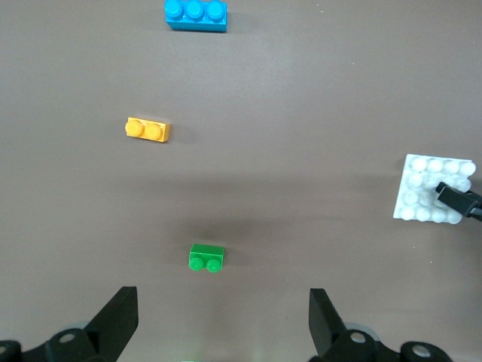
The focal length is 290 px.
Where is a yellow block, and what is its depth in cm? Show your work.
Pixel: (139, 128)
Opposite edges: (125, 126), (168, 133)
Apparent size = √((168 - 125)² + (133 - 126)²) = 44 px
Physical size ≈ 7.0 cm
Depth = focal length · physical size / apparent size = 290 · 7.0 / 44 = 46.1 cm
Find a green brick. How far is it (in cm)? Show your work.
Pixel: (206, 256)
Opposite edges: (189, 256), (222, 260)
Apparent size = √((222 - 189)² + (260 - 256)²) = 33 px
Physical size ≈ 6.4 cm
Depth = focal length · physical size / apparent size = 290 · 6.4 / 33 = 56.2 cm
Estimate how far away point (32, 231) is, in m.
0.569
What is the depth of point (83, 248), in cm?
58.1
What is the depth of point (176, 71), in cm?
50.5
